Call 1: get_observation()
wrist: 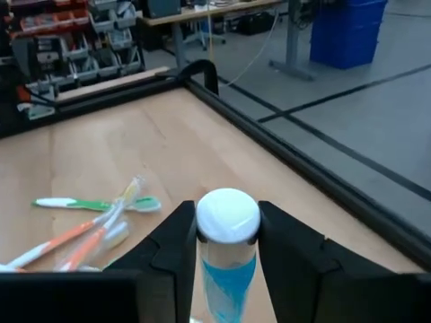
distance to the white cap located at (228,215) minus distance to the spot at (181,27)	-3524mm
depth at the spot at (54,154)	476mm
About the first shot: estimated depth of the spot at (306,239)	75mm
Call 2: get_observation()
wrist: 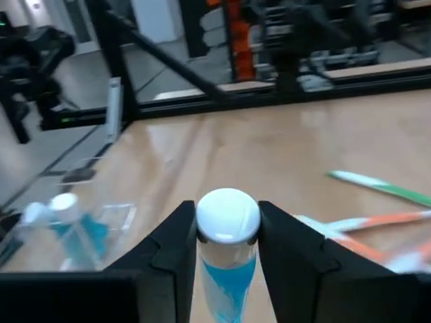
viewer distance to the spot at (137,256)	64mm
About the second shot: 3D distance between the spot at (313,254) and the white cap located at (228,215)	36mm
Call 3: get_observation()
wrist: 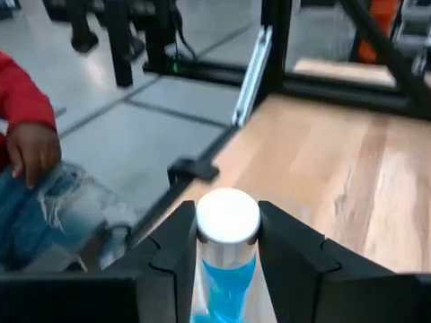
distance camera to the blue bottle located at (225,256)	95mm
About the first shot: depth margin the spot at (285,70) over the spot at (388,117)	925mm
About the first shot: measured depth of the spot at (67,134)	533mm
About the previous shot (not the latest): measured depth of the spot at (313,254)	67mm
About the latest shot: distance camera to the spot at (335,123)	427mm
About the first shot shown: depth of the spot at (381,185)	1608mm
